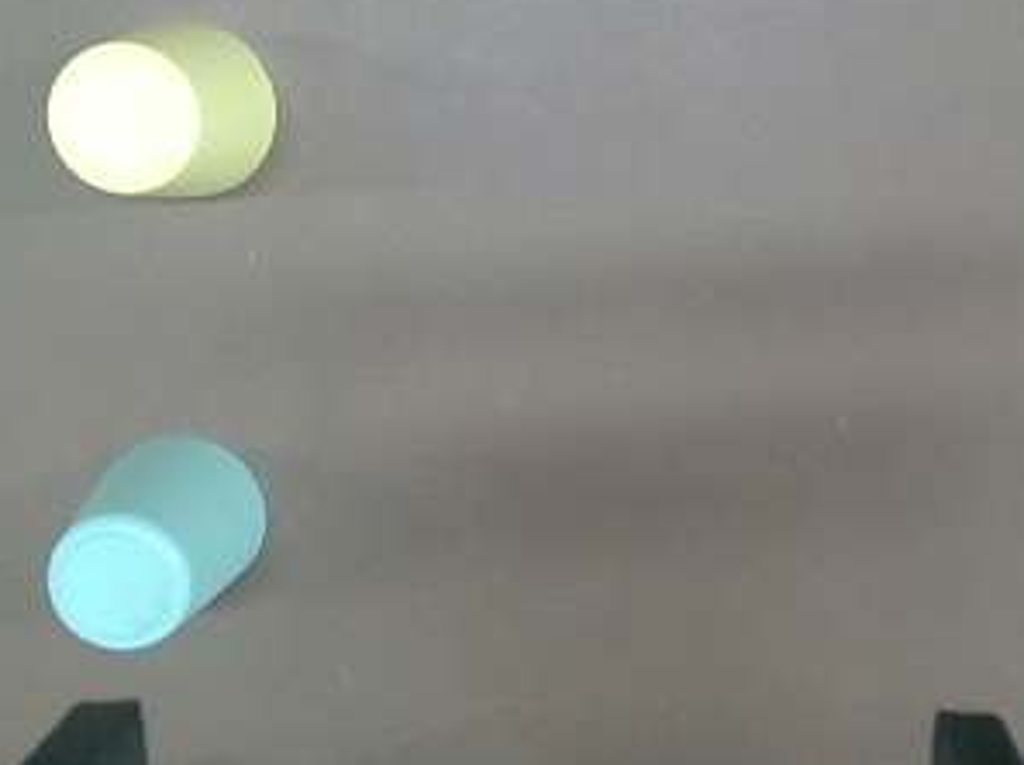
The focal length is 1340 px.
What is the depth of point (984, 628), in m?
0.613
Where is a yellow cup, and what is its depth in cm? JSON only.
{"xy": [160, 111], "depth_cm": 49.4}
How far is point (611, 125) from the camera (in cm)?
57.9
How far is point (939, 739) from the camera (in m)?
0.148
